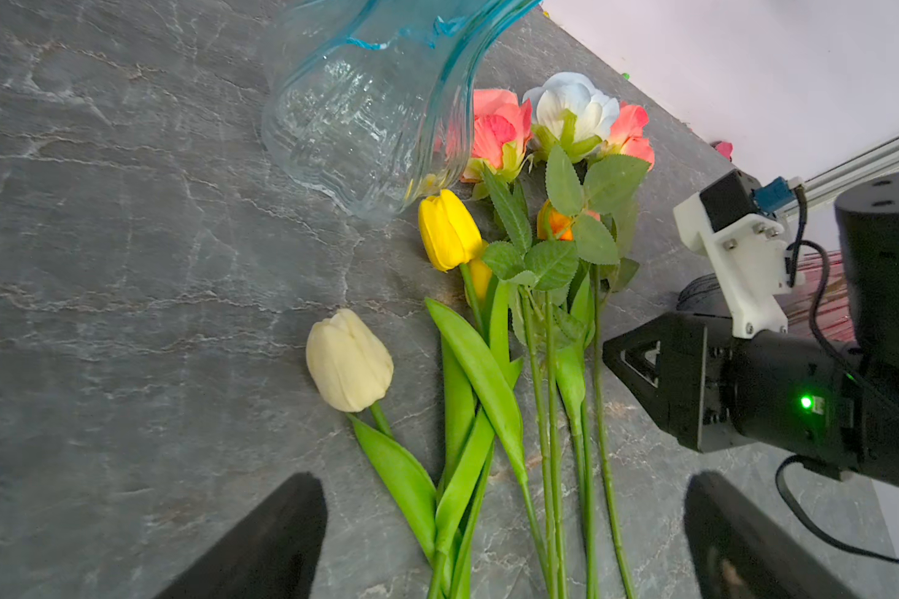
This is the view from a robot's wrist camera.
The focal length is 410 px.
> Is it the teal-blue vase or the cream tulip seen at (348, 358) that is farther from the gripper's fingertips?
The teal-blue vase.
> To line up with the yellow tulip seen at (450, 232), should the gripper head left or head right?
Left.
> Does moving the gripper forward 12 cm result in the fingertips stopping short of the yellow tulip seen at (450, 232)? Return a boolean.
True
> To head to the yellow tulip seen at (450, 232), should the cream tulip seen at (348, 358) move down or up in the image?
Up.
